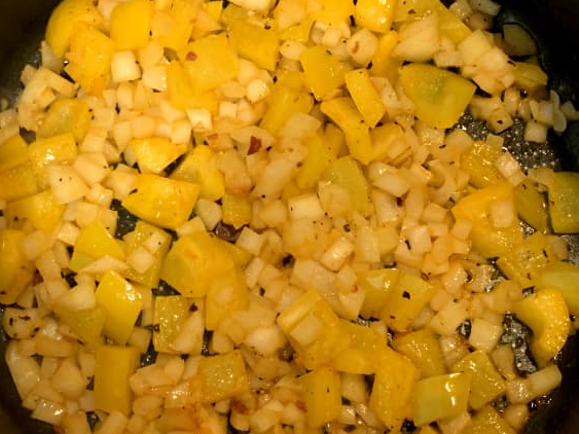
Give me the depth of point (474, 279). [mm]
Roughly 302 millimeters
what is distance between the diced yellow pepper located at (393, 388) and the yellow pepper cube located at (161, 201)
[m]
Roughly 0.075 meters
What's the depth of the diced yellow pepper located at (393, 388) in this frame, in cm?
Roughly 28.3 centimeters
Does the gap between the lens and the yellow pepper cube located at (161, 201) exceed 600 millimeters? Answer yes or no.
No
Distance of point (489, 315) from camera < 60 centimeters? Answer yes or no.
Yes
